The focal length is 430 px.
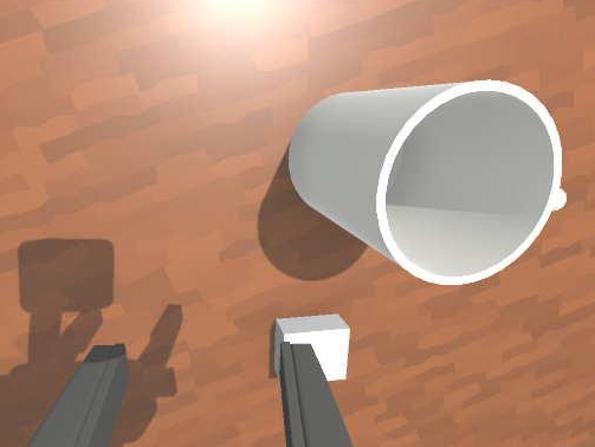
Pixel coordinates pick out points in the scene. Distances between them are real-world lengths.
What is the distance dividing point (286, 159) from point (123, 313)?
12.6cm

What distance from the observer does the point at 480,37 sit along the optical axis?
0.255 meters

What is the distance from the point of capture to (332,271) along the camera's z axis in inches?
10.43

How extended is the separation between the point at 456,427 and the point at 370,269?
0.153 metres

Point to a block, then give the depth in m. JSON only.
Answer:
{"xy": [323, 341], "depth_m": 0.250}

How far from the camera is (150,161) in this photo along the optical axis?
21.9 centimetres

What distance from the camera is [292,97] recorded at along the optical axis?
0.232 m

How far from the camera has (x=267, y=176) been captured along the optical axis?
0.783 feet

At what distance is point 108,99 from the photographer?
206 mm

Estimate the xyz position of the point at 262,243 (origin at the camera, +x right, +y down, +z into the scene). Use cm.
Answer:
(-2.1, 1.1, 24.7)

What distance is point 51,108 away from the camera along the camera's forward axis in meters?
0.199

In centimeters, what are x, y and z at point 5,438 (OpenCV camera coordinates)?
(-17.0, 12.5, 23.1)

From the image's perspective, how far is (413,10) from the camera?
240 mm

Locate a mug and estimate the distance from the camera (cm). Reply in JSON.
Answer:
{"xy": [439, 176], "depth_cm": 22.1}
